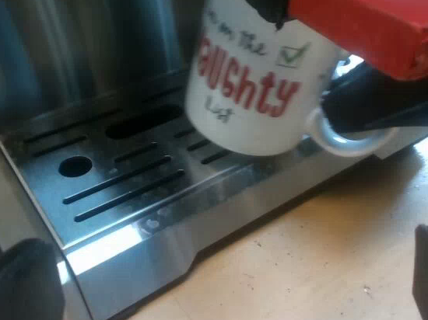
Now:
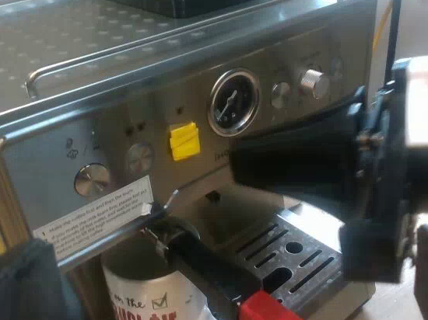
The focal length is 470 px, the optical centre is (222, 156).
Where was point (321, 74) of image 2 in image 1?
out of view
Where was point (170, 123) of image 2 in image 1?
out of view
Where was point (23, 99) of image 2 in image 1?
out of view
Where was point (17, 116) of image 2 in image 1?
out of view
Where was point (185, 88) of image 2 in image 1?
out of view
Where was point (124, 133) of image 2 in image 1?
out of view
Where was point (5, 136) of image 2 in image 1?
out of view
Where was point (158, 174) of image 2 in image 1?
out of view
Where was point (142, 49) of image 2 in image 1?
out of view
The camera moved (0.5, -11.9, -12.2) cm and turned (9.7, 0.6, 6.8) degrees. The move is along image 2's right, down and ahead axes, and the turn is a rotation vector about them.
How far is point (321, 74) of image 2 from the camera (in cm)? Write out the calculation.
In image 1: out of view, so can't triangulate
Estimated depth ≈ 33.7 cm
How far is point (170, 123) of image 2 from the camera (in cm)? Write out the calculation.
In image 1: out of view, so can't triangulate
Estimated depth ≈ 27.0 cm
